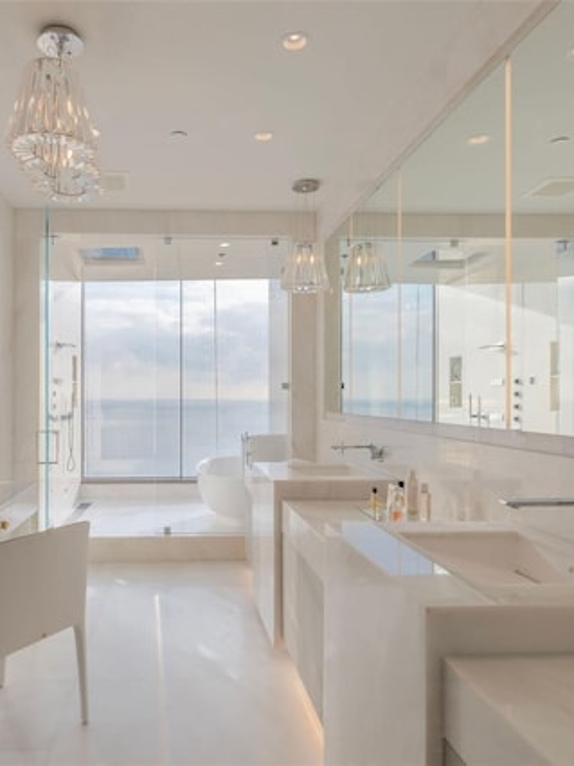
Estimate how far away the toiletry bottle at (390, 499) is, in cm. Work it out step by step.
Endpoints: (392, 482), (387, 520)
True size ≈ 14.1 cm
Apparent size = sqrt((392 - 387)^2 + (520 - 482)^2) = 38 px
Focal length ≈ 560 px
Distance = focal length * true size / apparent size = 560 * 14.1 / 38 = 207.8 cm
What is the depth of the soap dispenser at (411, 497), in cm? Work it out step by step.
Endpoints: (411, 468), (413, 520)
True size ≈ 19.3 cm
Apparent size = sqrt((413 - 411)^2 + (520 - 468)^2) = 52 px
Distance = focal length * true size / apparent size = 560 * 19.3 / 52 = 207.8 cm
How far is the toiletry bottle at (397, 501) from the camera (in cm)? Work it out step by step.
Endpoints: (398, 481), (397, 521)
True size ≈ 14.8 cm
Apparent size = sqrt((398 - 397)^2 + (521 - 481)^2) = 40 px
Distance = focal length * true size / apparent size = 560 * 14.8 / 40 = 207.2 cm
